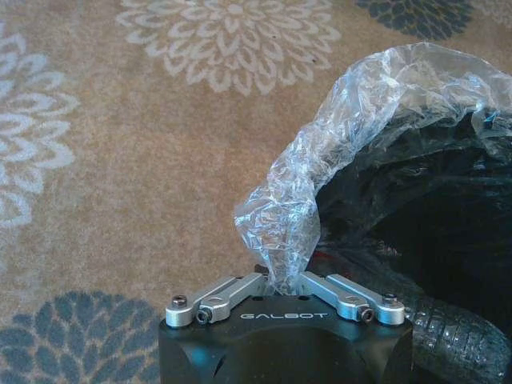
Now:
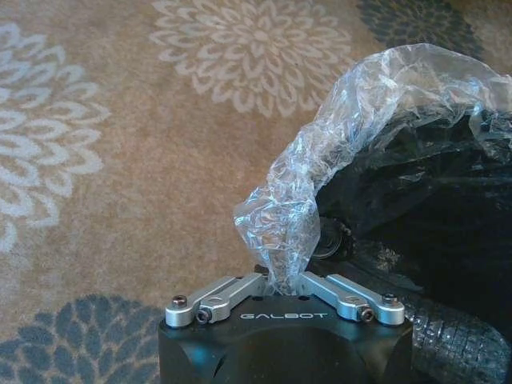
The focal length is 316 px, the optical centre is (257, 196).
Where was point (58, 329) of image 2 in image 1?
[39, 329]
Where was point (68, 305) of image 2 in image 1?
[47, 304]
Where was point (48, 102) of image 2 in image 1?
[11, 95]
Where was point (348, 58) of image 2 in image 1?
[329, 27]
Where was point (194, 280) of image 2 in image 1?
[178, 269]
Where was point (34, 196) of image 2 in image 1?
[4, 195]
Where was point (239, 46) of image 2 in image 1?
[212, 23]
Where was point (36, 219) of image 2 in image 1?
[7, 218]
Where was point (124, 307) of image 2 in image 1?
[106, 302]
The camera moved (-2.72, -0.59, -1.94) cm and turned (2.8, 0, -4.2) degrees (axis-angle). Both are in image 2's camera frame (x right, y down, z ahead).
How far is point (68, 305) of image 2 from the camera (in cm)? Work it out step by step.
In image 1: (47, 304)
Lens distortion: small
Corrected for the turn = (47, 304) rotated by (-2.8, 0, 4.2) degrees = (35, 305)
Shift in x = 35 - 68 = -33 px
Pixels from centre = 35 - 257 = -222 px
Depth = (focal length · move right - pixels from centre · move ahead) / shift = (316 · (-2.72) - (-222) · (-1.94)) / (-33) = (-859.52 - 430.68) / (-33) = -1290.2 / (-33) = 39.1 cm
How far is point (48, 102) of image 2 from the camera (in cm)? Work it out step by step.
In image 1: (11, 95)
Lens distortion: small
Corrected for the turn = (11, 95) rotated by (-2.8, 0, 4.2) degrees = (22, 94)
Shift in x = 22 - 48 = -26 px
Pixels from centre = 22 - 257 = -235 px
Depth = (focal length · move right - pixels from centre · move ahead) / shift = (316 · (-2.72) - (-235) · (-1.94)) / (-26) = (-859.52 - 455.9) / (-26) = -1315.42 / (-26) = 50.6 cm
